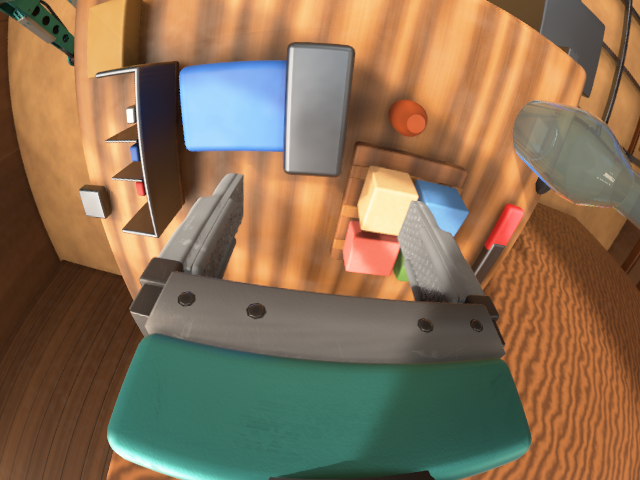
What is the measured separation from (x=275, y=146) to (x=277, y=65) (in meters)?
0.069

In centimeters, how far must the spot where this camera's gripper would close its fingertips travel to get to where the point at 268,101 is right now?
10.9

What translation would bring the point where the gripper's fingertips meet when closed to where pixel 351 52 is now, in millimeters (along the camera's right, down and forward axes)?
(19, -114, 6)

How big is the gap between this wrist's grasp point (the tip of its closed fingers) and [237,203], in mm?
50

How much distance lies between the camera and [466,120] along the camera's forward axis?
256mm

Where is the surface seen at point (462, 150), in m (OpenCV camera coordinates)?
(0.170, -0.107, 0.279)

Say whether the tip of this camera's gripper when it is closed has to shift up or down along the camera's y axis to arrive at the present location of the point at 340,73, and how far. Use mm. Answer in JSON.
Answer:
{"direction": "up", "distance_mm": 101}

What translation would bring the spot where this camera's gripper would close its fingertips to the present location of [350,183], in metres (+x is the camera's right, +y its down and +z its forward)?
(0.030, -0.044, 0.140)

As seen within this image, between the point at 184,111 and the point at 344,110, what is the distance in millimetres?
136

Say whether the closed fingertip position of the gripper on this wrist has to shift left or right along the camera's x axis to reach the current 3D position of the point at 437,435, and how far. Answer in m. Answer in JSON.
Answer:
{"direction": "right", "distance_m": 0.020}

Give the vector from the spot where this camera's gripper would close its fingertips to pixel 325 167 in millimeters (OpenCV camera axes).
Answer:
(1, -40, 61)

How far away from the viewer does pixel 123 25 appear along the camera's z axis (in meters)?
0.159

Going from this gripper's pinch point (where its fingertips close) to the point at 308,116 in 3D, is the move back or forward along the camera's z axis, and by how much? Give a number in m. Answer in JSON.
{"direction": "forward", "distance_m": 0.036}

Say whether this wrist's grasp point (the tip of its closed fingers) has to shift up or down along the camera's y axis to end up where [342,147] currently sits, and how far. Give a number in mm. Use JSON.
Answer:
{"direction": "up", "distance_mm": 54}

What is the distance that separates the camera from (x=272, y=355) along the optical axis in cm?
5.4

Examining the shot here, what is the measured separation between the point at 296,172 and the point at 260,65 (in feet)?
0.307

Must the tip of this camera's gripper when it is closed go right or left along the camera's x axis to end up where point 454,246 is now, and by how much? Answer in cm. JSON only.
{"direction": "right", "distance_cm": 5.9}

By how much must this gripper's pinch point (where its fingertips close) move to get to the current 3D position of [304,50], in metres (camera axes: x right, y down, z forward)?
(-0.014, -0.115, 0.005)

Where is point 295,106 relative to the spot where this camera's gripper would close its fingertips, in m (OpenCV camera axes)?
(-0.022, -0.081, 0.031)

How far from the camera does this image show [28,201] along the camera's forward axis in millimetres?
1091
